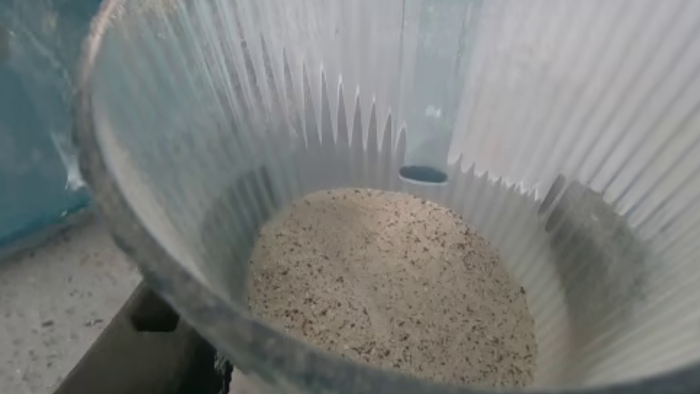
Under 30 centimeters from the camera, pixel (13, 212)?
yes
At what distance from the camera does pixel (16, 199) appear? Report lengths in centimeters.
21.9 centimeters.
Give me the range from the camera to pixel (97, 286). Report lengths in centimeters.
21.6 centimeters or so.
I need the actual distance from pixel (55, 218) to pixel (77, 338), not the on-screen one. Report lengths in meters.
Just about 0.057 meters.
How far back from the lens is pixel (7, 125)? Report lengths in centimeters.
I'd say 23.2 centimeters.
